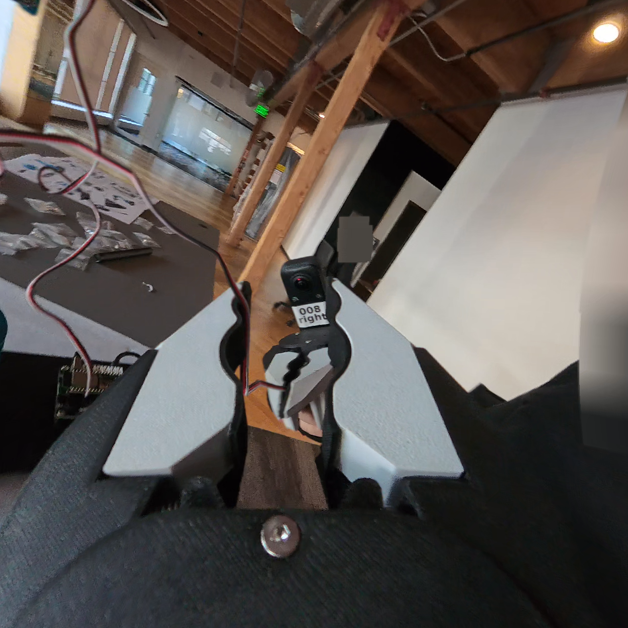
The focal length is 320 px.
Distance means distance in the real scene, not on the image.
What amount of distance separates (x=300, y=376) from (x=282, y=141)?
5.255m

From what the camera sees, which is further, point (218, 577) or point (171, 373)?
point (171, 373)

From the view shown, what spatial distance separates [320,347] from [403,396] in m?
0.238

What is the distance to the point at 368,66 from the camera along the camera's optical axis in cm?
268.6

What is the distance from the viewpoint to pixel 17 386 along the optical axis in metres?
0.263

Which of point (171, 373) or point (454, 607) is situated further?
point (171, 373)

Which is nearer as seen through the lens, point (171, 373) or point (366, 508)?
point (366, 508)

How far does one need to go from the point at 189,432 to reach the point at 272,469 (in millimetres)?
1882

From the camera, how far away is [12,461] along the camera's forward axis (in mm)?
217

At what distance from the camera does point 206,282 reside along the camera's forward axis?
2.344ft

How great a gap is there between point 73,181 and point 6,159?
0.133 meters

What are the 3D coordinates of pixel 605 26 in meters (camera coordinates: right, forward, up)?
(1.483, 1.753, 1.471)

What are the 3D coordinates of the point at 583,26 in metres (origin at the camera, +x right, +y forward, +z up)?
(2.066, 2.635, 2.229)

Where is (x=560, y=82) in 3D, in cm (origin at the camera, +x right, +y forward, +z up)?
(196.3, 273.0, 186.6)

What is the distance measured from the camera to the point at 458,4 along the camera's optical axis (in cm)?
238.2

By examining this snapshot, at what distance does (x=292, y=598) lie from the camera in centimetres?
4.4

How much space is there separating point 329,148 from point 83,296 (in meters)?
2.908

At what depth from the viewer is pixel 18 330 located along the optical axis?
12.58 inches

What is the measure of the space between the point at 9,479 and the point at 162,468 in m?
0.253

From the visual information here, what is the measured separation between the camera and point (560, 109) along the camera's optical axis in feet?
8.539

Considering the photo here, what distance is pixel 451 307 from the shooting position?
2778 mm
